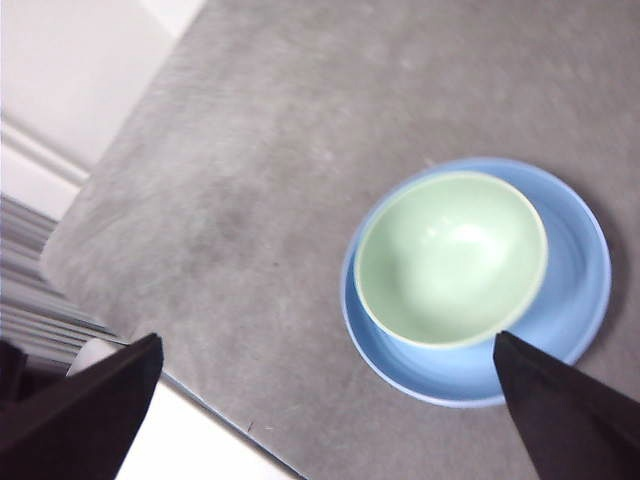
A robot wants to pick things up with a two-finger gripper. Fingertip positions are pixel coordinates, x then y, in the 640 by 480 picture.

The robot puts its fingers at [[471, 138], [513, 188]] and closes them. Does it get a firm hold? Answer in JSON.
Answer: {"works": false, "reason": "finger_hits_object"}

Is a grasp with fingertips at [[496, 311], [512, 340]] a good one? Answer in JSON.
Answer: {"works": true}

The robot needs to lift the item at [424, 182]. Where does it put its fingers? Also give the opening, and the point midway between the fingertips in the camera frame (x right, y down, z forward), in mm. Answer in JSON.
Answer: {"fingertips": [[355, 311], [420, 287]], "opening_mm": 59, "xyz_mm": [48, 51, 370]}

